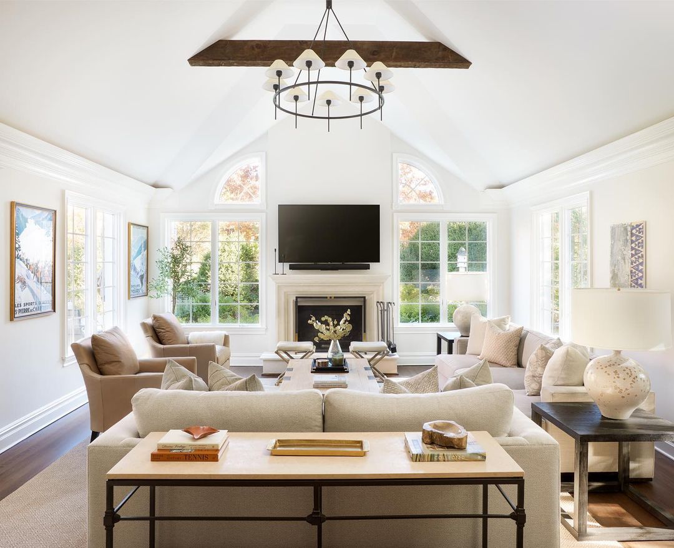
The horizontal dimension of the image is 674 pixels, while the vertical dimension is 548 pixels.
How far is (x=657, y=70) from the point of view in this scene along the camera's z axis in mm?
3354

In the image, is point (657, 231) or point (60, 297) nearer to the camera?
point (657, 231)

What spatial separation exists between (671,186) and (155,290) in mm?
6272

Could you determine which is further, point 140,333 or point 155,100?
point 140,333

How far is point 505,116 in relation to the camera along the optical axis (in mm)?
5105

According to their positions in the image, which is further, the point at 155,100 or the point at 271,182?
the point at 271,182

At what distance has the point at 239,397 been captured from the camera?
2.25m

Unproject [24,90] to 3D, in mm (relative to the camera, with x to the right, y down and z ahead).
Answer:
(-2339, -1376, 3678)

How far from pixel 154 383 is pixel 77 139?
8.18ft

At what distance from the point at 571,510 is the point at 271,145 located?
590 centimetres

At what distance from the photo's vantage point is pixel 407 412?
2.22m

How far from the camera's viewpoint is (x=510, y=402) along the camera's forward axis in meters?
2.24

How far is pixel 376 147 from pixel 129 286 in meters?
3.95

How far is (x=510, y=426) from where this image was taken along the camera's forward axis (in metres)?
2.34

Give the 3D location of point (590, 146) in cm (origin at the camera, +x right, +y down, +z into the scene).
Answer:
(244, -122, 473)

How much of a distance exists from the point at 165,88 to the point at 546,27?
3417 millimetres

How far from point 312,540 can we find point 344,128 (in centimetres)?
607

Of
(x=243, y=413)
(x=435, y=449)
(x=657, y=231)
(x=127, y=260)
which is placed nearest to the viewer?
(x=435, y=449)

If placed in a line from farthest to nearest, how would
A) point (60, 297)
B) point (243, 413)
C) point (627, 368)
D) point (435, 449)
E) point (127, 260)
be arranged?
point (127, 260) > point (60, 297) > point (627, 368) > point (243, 413) > point (435, 449)

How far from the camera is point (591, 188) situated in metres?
4.96

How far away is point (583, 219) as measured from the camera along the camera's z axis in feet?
17.1

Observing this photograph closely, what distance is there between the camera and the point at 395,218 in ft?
23.9

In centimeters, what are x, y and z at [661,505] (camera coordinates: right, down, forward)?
(195, 139, 295)
